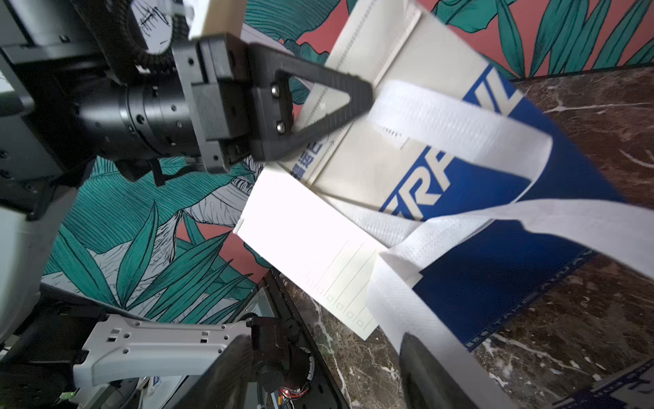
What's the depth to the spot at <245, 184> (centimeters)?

58.0 cm

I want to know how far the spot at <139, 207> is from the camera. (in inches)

19.1 in

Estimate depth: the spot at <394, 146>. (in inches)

6.4 in

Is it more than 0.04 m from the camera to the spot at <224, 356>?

yes

